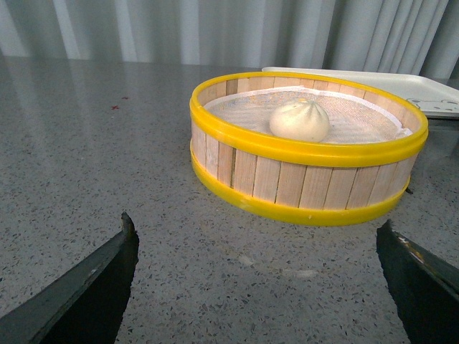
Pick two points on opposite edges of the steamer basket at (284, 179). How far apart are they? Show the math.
True size ≈ 18.0 cm
Edge pixels: (192, 135), (413, 162)
Size in pixels = √((413 - 192)² + (162 - 135)²) = 223 px
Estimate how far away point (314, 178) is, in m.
0.20
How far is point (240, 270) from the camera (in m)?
0.18
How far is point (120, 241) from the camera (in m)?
0.09
